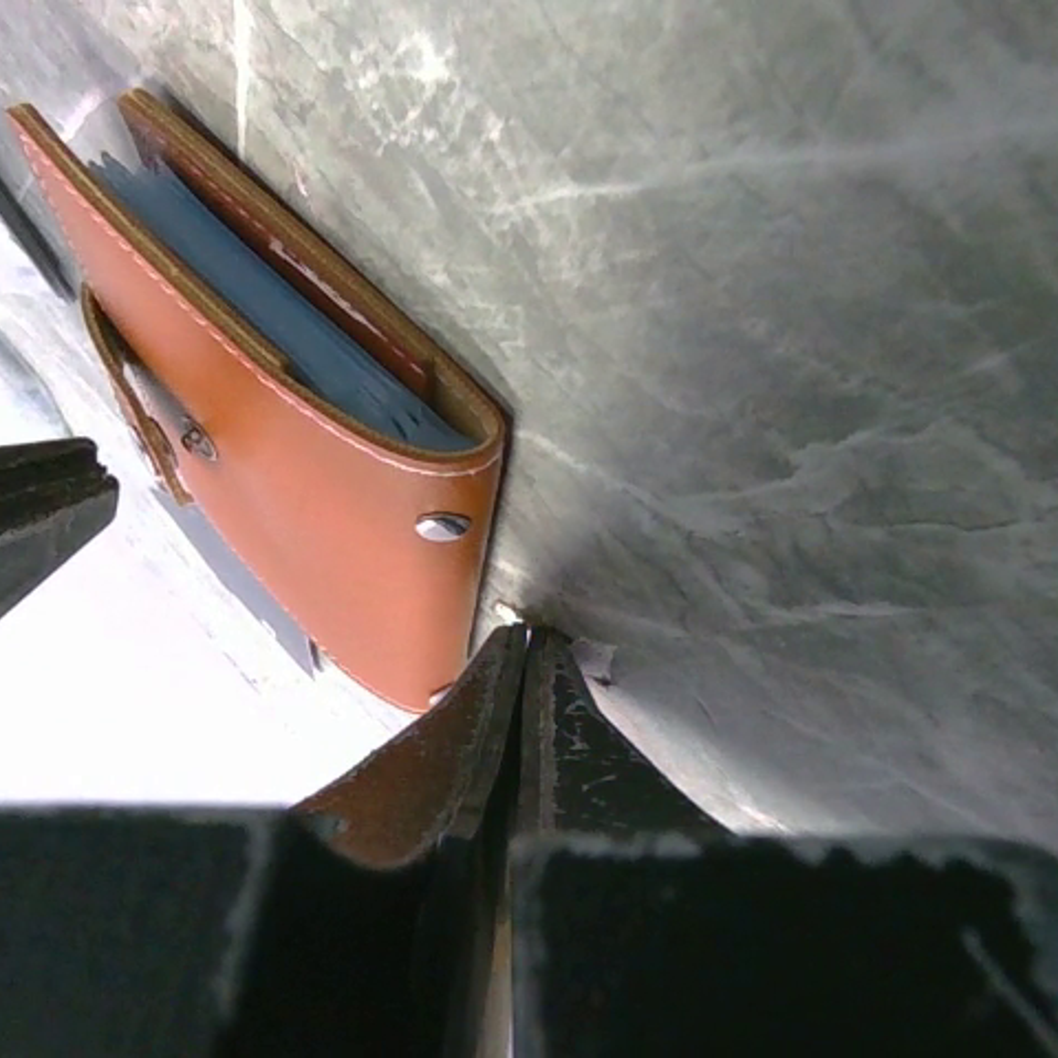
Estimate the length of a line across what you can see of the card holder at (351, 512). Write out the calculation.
Real size: about 8.8 cm
Edge pixels: (16, 108), (475, 599)
Size in the image = sqrt((475 - 16)^2 + (599 - 108)^2) = 672 px
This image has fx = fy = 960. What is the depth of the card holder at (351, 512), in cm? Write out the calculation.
Distance from the camera = focal length * real size / size in the image = 960 * 8.8 / 672 = 12.6 cm
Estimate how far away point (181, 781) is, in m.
0.656
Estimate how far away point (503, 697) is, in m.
0.111
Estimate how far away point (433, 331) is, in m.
0.111
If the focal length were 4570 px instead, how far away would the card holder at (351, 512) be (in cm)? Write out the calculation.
Distance from the camera = focal length * real size / size in the image = 4570 * 8.8 / 672 = 59.8 cm
